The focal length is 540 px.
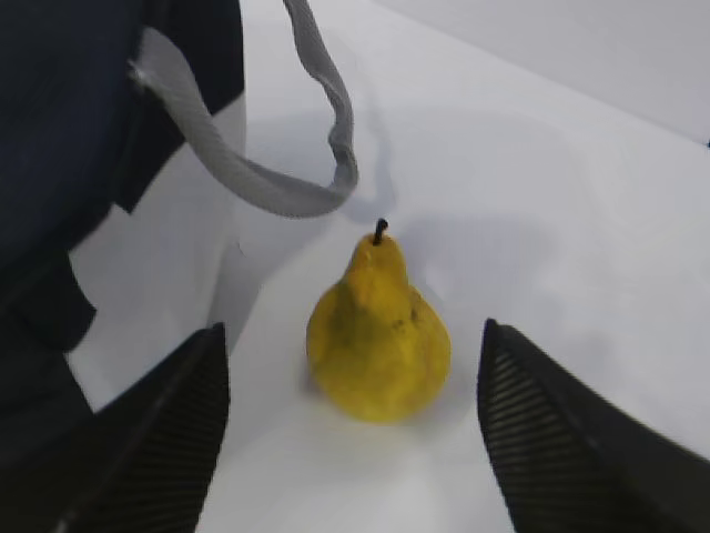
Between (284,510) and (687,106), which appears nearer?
(284,510)

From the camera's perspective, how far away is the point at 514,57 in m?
0.489

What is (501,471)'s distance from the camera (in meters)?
0.107

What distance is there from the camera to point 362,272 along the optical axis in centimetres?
24.3

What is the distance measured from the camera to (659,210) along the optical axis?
0.381 metres

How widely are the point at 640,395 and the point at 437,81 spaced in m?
0.296

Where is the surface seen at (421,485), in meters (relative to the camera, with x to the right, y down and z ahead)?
(0.030, 0.113, 0.257)

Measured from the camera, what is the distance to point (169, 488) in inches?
3.40

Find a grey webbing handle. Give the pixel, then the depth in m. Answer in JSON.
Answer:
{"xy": [297, 198], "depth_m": 0.203}

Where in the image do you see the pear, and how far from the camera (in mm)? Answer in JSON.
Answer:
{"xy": [377, 339], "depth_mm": 240}

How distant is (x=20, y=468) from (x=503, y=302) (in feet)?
0.947

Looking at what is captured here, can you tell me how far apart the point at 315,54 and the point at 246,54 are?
264 mm

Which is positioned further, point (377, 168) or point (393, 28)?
point (393, 28)

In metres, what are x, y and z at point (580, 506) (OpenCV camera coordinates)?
(0.030, 0.035, 0.073)

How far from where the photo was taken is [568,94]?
1.529 feet

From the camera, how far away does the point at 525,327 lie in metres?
0.317

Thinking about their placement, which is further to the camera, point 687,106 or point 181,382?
point 687,106

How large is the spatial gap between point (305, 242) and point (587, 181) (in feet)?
0.692

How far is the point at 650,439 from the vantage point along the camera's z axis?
77mm
